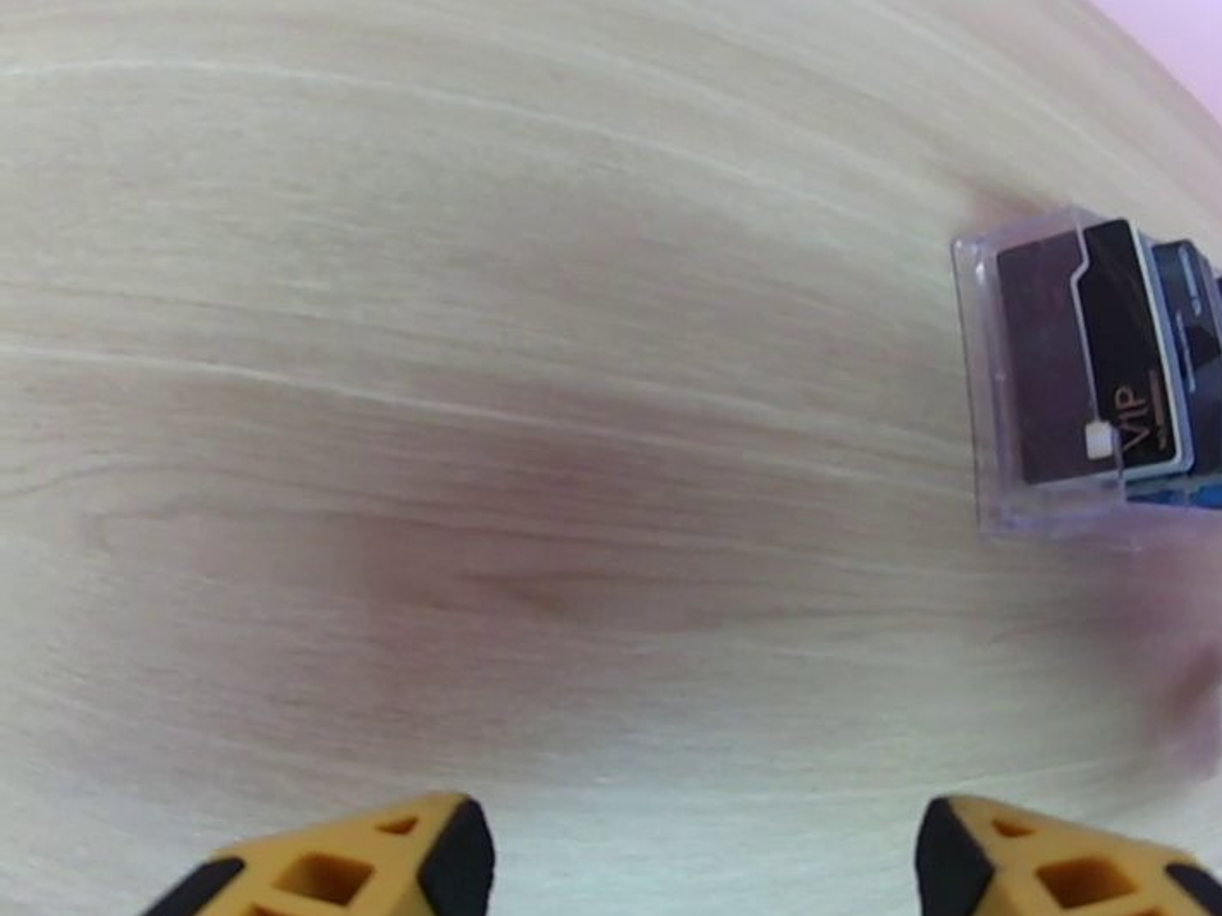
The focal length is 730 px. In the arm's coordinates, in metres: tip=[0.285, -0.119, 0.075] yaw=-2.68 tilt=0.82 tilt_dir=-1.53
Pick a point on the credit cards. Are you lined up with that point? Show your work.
Credit cards: at (1099, 363)
Where the gripper would land, going straight down: (576, 766)
Offset right in the image ≈ 0.149 m
Offset up in the image ≈ 0.109 m
Image right, in the arm's axes = (cos(yaw), sin(yaw)) = (cos(-2.68), sin(-2.68)) = (-0.895, -0.445)
Image up, in the arm's axes = (-sin(yaw), cos(yaw)) = (0.445, -0.895)
Move = offset right × image right + offset up × image up = 0.149 × (-0.895, -0.445) + 0.109 × (0.445, -0.895) = (-0.085, -0.164) m
Target = tip + move = (0.285, -0.119) + (-0.085, -0.164) = (0.200, -0.283) m
Length of the move = √((-0.085)² + (-0.164)²) = 0.185 m
Lined up (within 0.02 m)? 0.185 ≥ 0.02, so no
